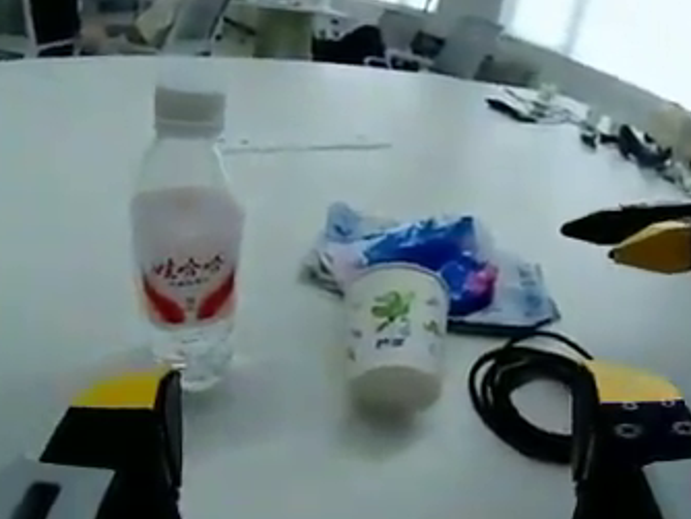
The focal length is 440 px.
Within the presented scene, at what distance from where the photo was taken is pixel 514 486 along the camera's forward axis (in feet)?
0.758

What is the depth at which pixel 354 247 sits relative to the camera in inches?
14.30

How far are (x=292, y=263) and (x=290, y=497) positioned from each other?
21.3 centimetres

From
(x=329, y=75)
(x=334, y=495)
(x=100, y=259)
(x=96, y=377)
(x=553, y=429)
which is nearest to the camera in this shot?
(x=334, y=495)

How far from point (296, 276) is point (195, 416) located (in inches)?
6.38

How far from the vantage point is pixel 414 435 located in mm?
259

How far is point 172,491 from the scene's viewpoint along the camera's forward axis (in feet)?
0.266

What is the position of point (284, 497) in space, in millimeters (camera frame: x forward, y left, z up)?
(209, 33, -129)

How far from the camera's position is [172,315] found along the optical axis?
20.7cm

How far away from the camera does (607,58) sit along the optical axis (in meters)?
2.051

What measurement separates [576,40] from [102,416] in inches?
114.08

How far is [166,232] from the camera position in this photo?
0.600 feet

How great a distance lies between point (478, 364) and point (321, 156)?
0.381m

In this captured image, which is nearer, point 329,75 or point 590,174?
point 590,174

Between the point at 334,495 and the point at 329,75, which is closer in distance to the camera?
the point at 334,495

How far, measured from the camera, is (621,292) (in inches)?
17.23

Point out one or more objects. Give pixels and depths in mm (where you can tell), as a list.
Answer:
- white paper cup [396,329]: 253 mm
- clear water bottle [187,247]
- coiled black cable [528,391]
- white table [32,195]: 367 mm

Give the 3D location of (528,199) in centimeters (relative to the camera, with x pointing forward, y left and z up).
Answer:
(61.1, -27.4, 8.4)
